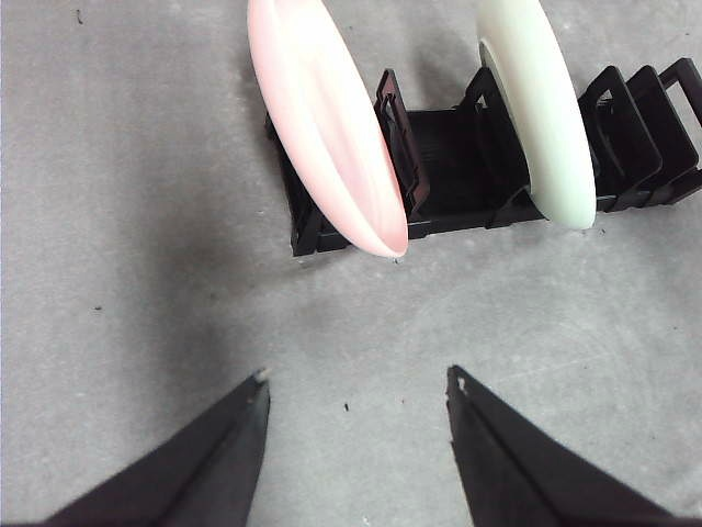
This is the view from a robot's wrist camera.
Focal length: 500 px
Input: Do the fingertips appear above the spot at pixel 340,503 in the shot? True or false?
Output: True.
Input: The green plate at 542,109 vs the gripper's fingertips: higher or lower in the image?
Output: Higher.
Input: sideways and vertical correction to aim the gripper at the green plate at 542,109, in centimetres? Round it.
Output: 11 cm to the right, 5 cm up.
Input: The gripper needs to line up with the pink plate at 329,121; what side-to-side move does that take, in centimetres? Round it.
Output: 2 cm to the left.
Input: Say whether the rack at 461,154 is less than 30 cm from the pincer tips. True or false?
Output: False.
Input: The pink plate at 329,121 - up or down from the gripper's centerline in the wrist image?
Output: Up.
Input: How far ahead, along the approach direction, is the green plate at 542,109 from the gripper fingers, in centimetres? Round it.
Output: 21 cm.
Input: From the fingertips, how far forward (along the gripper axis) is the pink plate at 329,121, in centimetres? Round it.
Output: 24 cm.
